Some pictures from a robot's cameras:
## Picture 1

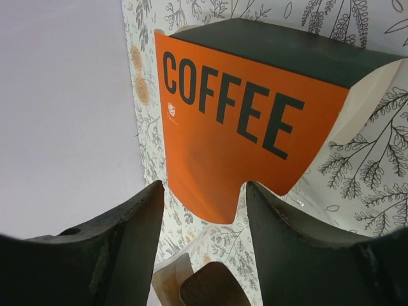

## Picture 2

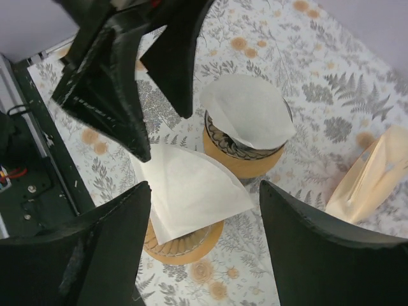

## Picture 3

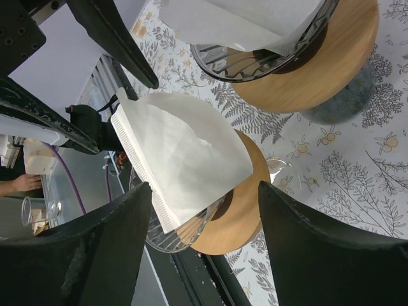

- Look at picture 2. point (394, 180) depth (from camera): 376 mm
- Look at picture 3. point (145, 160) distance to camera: 201 mm
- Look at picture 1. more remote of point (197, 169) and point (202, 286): point (197, 169)
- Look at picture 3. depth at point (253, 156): 206 mm
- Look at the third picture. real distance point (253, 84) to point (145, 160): 111 mm
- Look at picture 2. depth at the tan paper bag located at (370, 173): 383 mm
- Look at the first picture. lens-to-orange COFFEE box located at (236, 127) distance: 119 mm
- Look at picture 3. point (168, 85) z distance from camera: 512 mm
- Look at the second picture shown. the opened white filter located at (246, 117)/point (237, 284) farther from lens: point (237, 284)
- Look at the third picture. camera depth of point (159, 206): 206 mm
